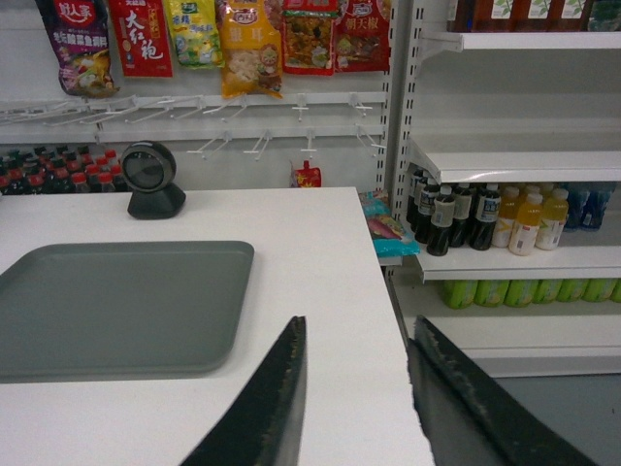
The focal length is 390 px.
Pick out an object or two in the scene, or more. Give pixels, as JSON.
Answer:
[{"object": "shelf", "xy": [513, 160]}]

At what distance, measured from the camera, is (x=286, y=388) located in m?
0.075

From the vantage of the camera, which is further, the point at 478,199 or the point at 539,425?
the point at 478,199

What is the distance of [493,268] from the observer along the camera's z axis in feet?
3.565

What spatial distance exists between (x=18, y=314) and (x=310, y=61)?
89.8 centimetres

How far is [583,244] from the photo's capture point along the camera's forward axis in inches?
46.47

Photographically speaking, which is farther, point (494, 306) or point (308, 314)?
point (494, 306)

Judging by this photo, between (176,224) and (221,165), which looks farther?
(221,165)

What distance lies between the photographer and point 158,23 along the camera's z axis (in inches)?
39.29

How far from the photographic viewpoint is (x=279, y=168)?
1248 mm

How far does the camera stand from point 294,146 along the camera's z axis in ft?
3.992

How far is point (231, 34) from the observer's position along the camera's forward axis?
1010 mm

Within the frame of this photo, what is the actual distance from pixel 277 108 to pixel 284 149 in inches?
5.08

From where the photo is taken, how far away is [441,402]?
0.081 m

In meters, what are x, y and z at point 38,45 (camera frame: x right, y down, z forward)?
(-0.761, -0.522, 1.040)

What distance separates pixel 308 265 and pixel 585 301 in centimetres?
121.9

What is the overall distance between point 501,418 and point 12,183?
1271 mm

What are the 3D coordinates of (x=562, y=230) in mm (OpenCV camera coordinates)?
(697, -25, 1123)
